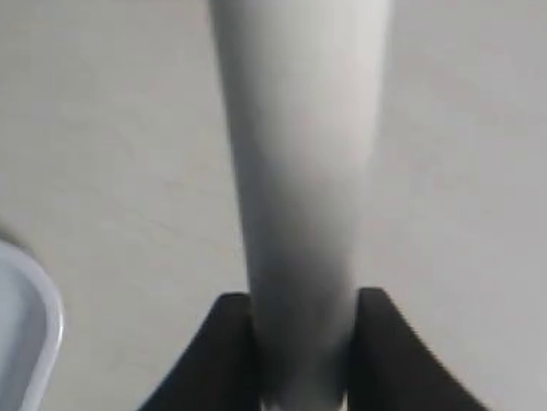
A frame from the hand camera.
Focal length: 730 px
**Question:** Please tell me the depth of pixel <228, 398> as seen from the camera.
**Answer:** 8.8 cm

**Question:** Estimate the camera's range to pixel <96, 398>.
**Answer:** 30.6 cm

**Question:** Is it the case that pixel <451, 231> lies farther from the camera than pixel <256, 352>?
**Answer:** yes

**Question:** Depth to pixel <367, 269>, please.
**Answer:** 29.1 cm

**Question:** Let me know whether pixel <379, 167> is farther from the camera than 42 cm.
**Answer:** no

**Question:** Estimate the camera's range to pixel <95, 232>.
**Answer:** 29.1 cm

**Question:** How far from pixel <367, 269> is pixel <256, 352>?
**Answer:** 19.0 cm

